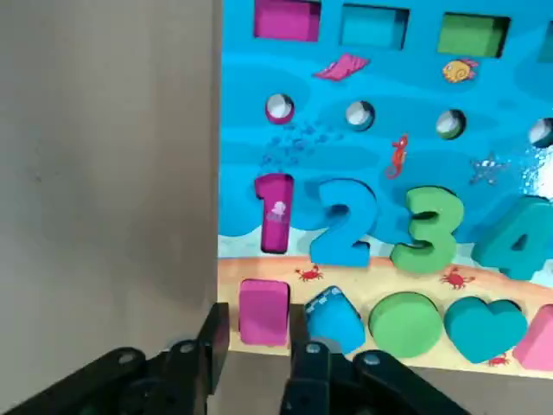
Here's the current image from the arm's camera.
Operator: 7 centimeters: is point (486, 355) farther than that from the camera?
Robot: yes
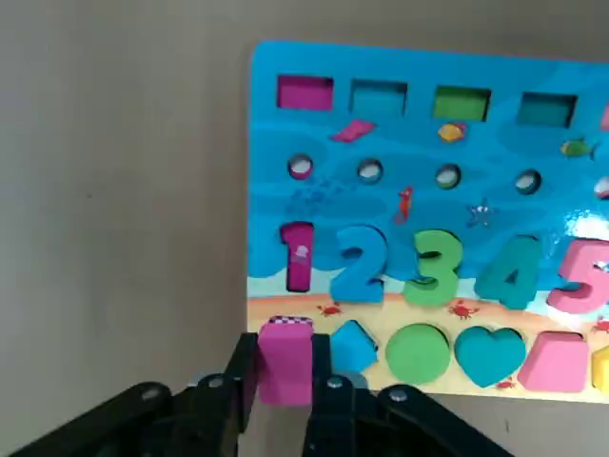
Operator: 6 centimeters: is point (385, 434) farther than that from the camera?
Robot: yes
